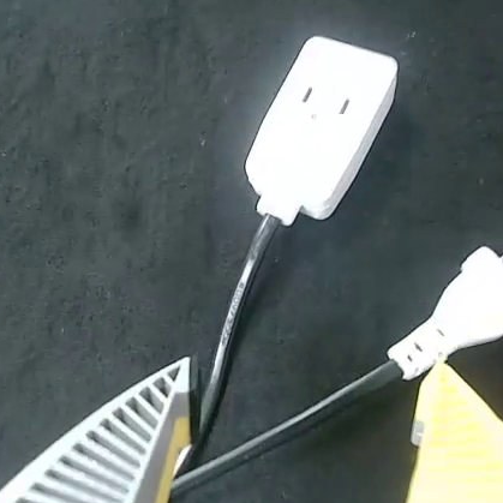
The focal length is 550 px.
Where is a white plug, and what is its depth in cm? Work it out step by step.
Position in the image: (325, 115)
Edges: (275, 216), (359, 48)
Apparent span = √((359 - 275)² + (216 - 48)²) = 188 px
True span ≈ 5.5 cm
Distance from the camera = focal length · true span / apparent span = 550 · 5.5 / 188 = 16.1 cm
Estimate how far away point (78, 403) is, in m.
0.175
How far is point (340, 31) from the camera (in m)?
0.185
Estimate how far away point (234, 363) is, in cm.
16.8
